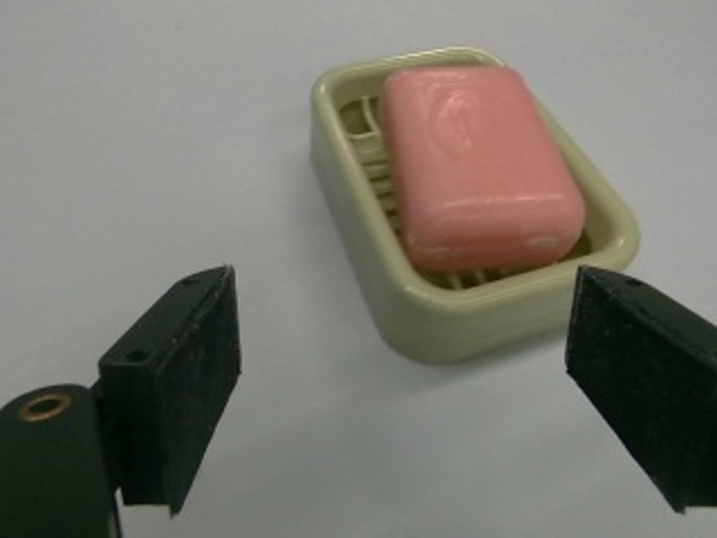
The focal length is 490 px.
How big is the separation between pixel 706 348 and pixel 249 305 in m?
0.133

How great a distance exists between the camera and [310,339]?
163mm

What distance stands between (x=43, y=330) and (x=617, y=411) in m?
0.170

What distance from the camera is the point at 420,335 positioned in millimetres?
148

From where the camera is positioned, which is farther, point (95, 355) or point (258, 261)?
point (258, 261)

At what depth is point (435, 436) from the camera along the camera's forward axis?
14.7 cm

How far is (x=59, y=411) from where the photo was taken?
0.064 m

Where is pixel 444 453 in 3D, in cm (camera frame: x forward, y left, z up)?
(14.4, -2.5, -5.5)

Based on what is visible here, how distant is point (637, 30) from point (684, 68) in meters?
0.038

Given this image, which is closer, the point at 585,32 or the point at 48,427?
the point at 48,427

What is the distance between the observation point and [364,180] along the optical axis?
0.163 m

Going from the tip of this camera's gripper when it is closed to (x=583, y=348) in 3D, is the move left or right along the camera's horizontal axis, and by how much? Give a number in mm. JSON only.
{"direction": "right", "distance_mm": 36}

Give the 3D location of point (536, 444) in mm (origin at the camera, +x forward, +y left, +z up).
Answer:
(146, -53, -53)

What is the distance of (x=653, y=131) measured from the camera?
22.9 cm

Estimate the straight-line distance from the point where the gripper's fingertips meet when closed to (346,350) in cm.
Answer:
5.3

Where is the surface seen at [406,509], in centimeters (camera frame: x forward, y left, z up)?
(13.5, -1.3, -6.7)

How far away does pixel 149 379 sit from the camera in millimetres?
66

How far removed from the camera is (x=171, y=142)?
0.215 metres

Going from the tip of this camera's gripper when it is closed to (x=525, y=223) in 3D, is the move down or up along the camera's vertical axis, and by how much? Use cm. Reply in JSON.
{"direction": "up", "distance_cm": 2.1}

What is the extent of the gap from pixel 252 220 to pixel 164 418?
13.1 centimetres

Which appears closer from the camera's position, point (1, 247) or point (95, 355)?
point (95, 355)

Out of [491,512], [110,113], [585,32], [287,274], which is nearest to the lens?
[491,512]

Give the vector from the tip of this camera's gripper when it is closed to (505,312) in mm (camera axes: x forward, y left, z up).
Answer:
(31, -35, -5)

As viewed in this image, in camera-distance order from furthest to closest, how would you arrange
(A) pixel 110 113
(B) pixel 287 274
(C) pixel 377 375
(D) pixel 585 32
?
1. (D) pixel 585 32
2. (A) pixel 110 113
3. (B) pixel 287 274
4. (C) pixel 377 375

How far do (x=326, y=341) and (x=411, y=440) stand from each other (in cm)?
4.2

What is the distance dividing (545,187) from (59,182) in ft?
0.620

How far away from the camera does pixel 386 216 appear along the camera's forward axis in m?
0.167
